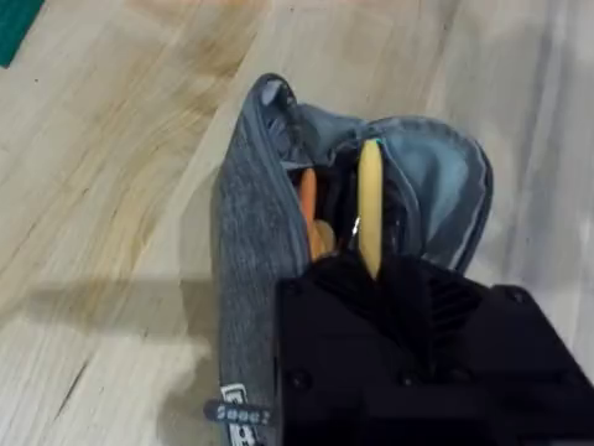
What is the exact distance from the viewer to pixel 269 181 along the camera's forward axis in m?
0.201

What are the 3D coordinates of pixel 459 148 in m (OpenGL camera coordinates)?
(0.085, 0.039, -0.246)

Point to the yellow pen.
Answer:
(369,203)

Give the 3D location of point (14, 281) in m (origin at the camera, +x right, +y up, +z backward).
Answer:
(-0.156, -0.032, -0.238)

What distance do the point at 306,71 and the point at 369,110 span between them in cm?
5.4

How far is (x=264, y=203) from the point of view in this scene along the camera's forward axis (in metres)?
0.202

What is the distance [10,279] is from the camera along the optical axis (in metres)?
0.238

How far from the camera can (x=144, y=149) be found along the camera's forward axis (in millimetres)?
281

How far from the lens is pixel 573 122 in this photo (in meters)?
0.378

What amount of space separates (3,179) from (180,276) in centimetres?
11.9

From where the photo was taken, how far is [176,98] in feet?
0.975

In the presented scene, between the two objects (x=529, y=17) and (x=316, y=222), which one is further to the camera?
(x=529, y=17)

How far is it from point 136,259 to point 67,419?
9.1 centimetres

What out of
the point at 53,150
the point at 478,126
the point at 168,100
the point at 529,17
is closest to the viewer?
the point at 53,150

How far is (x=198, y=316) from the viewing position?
0.846ft

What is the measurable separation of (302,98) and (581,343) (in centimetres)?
25.1

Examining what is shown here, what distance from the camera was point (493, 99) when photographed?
1.195 ft

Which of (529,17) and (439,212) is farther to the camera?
(529,17)
